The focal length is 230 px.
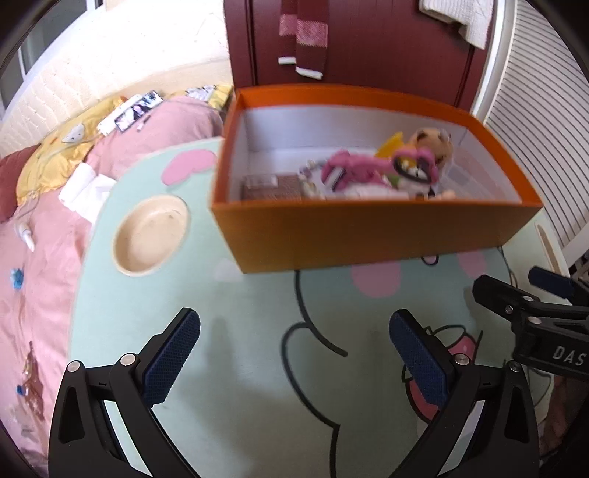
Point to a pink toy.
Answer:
[353,169]

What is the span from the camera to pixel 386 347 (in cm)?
11.5

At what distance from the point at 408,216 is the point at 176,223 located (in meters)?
0.174

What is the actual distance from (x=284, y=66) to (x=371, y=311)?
0.672 meters

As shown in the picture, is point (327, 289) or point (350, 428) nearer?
point (350, 428)

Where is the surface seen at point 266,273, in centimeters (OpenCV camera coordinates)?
(-1.6, 1.7, 14.3)

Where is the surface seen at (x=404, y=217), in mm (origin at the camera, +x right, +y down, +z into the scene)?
(56, -14, 103)

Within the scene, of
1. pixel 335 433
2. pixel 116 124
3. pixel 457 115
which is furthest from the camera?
pixel 116 124

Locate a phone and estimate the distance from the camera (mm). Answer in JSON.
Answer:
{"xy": [138, 110], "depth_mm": 459}

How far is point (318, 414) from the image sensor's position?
96 mm

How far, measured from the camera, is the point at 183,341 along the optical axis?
0.088 meters

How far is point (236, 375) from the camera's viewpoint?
0.108 meters

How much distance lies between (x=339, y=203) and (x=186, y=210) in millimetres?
138

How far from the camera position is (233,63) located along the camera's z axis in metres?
0.472

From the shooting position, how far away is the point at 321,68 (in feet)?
1.428

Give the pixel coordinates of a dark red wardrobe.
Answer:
(368, 48)

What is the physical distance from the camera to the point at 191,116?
429 millimetres

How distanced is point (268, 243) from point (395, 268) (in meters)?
0.088

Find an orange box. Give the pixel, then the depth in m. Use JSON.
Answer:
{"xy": [368, 232], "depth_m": 0.112}

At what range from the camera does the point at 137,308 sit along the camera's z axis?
0.127m

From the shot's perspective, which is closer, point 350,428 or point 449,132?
point 350,428

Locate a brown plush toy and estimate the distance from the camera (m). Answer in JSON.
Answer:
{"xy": [433, 143], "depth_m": 0.146}

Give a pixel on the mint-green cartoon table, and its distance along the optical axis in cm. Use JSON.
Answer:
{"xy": [258, 368], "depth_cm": 11.1}
